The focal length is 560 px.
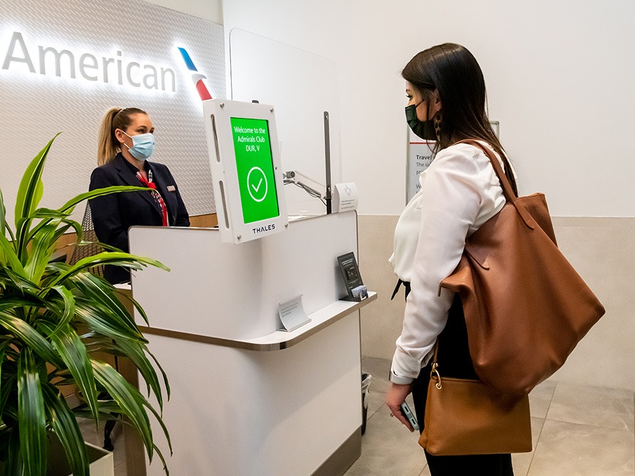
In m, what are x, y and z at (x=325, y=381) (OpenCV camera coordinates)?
(0.03, 0.59, 2.31)

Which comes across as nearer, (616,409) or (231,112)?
(231,112)

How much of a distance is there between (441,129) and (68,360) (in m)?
0.98

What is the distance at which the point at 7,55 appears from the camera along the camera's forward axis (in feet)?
9.94

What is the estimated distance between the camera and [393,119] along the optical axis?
13.1 feet

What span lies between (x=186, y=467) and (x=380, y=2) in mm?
3276

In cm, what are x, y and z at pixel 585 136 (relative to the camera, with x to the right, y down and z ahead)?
(163, -62, 342)

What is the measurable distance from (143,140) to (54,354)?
2.01m

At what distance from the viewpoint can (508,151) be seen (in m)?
3.66

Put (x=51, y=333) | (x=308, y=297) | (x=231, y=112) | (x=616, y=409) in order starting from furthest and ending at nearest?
(x=616, y=409) → (x=308, y=297) → (x=231, y=112) → (x=51, y=333)

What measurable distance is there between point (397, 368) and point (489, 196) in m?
0.46

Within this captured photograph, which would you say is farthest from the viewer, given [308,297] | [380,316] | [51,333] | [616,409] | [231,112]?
[380,316]

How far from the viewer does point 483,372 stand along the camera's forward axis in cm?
121

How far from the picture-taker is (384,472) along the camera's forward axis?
8.54 feet

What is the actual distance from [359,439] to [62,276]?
187 cm

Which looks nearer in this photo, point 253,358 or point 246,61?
point 253,358

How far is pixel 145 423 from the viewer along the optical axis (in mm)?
1183

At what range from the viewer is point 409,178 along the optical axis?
3.52 m

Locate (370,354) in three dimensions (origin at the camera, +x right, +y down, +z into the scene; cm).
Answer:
(40, 88, 424)

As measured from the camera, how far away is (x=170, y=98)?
13.5 ft

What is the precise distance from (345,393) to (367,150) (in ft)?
6.98

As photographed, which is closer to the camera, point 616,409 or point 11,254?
point 11,254

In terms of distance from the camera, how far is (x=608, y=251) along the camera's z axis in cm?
344
